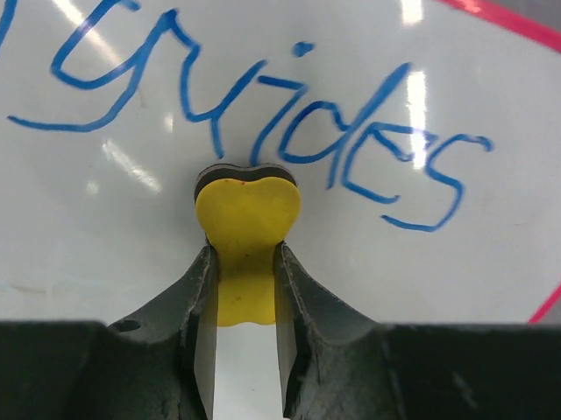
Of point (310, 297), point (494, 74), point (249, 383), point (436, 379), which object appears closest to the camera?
point (436, 379)

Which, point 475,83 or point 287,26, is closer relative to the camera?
point 287,26

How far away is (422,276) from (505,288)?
5.1cm

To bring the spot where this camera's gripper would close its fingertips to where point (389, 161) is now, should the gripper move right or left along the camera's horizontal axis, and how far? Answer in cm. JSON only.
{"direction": "right", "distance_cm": 5.9}

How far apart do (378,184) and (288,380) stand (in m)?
0.10

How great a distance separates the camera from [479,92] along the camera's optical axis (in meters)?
0.16

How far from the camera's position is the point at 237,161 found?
6.03 inches

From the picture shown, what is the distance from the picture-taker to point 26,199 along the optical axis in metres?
0.15

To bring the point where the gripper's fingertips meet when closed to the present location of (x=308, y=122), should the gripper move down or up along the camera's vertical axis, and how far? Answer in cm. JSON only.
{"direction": "up", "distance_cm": 5.2}

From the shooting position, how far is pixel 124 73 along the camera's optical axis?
5.18 inches

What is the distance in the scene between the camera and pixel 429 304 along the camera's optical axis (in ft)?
0.69

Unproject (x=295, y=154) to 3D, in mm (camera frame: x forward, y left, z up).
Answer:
(157, -6, 23)

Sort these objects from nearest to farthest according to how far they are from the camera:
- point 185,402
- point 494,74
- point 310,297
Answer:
1. point 185,402
2. point 310,297
3. point 494,74

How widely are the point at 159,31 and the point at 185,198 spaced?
6.4cm

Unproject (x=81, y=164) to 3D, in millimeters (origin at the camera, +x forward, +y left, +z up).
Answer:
(145, 79, 18)

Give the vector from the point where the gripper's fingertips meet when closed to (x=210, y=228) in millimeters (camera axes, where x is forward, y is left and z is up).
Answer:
(-14, 12, 11)

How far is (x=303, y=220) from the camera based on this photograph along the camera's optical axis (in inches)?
6.79

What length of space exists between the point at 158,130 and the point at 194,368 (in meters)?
0.10

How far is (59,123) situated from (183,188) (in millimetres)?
53

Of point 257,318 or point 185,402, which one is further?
point 257,318

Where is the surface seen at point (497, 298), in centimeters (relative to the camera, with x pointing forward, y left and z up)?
(21.5, -11.8, -4.9)

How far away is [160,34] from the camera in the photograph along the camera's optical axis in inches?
5.05

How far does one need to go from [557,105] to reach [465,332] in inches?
6.77

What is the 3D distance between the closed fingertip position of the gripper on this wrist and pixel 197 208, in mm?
30

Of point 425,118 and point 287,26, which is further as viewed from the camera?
point 425,118

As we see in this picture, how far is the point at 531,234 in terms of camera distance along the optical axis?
0.20 metres

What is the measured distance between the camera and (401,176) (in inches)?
6.65
